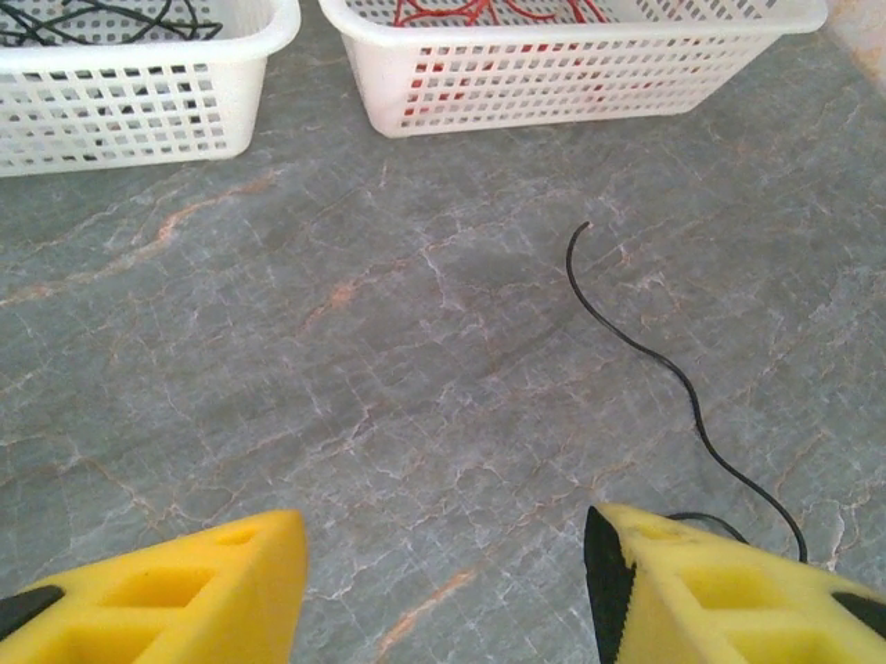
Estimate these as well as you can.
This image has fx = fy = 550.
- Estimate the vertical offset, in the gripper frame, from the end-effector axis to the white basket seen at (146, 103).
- Up by 5.7 cm
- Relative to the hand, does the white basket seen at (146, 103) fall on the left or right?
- Left
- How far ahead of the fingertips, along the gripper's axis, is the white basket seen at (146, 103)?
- About 23.8 cm
